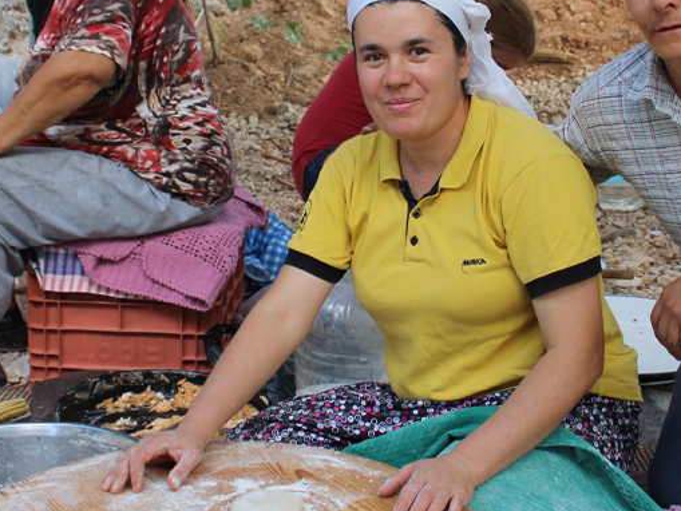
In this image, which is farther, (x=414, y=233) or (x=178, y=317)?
(x=178, y=317)

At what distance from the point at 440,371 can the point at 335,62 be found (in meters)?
4.54

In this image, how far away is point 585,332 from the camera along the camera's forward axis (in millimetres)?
1746

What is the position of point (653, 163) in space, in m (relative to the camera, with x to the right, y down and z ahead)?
(0.70, -0.20, 2.05)

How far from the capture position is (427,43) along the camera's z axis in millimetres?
1814

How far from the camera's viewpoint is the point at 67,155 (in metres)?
2.91

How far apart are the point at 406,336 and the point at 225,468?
532mm

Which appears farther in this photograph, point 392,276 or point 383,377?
point 383,377

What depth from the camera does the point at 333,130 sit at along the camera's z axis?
10.7 feet

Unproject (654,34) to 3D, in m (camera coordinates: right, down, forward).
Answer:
(0.63, -0.44, 1.83)

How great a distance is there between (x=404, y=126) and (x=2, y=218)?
4.96ft

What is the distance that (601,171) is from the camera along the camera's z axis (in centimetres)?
224

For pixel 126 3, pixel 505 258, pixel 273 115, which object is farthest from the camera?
pixel 273 115

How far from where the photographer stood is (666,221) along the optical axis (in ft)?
7.02

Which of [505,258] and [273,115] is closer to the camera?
[505,258]

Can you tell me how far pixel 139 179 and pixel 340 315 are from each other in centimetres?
76

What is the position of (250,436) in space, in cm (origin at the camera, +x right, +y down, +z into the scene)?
(-19, 39, 208)

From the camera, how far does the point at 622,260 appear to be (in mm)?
4227

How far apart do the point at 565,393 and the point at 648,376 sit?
1.17m

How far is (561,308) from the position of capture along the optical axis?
5.76ft

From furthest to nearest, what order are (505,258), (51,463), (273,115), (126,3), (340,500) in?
1. (273,115)
2. (126,3)
3. (51,463)
4. (505,258)
5. (340,500)

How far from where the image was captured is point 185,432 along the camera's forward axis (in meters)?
1.68

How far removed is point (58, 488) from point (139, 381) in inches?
51.0
